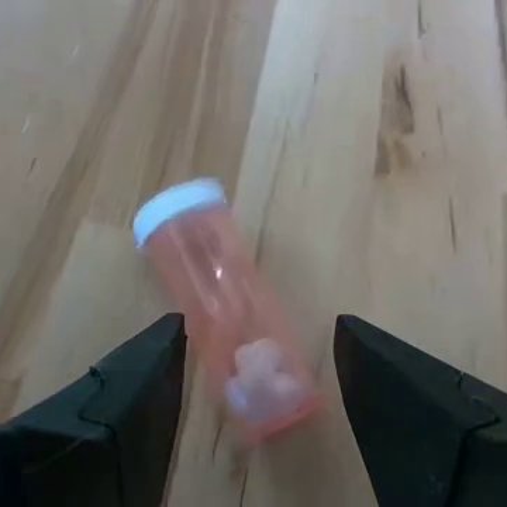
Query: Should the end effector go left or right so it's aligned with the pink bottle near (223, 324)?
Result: Left.
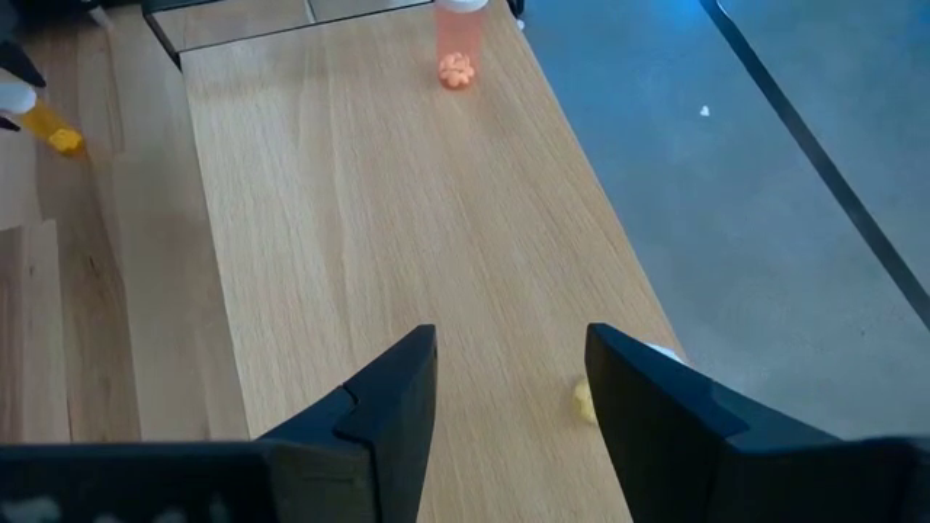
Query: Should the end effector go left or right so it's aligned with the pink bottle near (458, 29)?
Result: Left.
